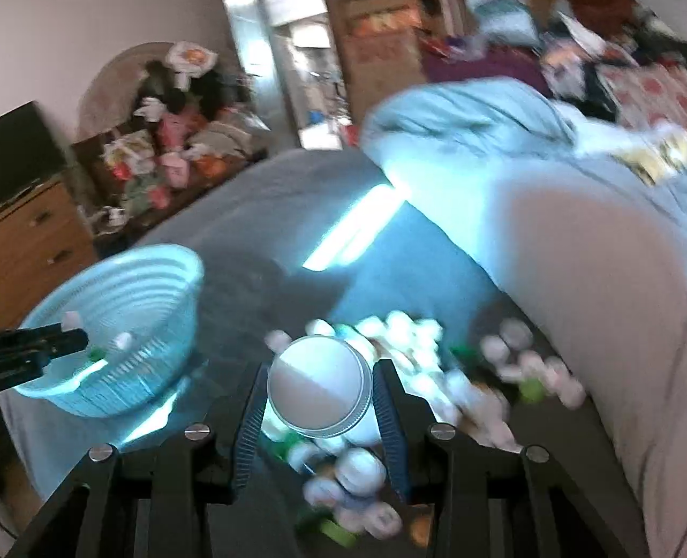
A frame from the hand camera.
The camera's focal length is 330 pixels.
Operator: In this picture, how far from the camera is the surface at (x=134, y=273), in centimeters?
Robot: 50.3
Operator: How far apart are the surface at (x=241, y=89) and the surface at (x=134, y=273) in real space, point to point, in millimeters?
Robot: 1993
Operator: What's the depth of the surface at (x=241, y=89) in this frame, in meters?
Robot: 1.956
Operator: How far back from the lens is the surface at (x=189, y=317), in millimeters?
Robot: 376
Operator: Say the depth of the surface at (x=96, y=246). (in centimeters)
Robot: 117.8
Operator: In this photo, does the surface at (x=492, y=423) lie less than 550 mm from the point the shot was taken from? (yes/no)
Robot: yes
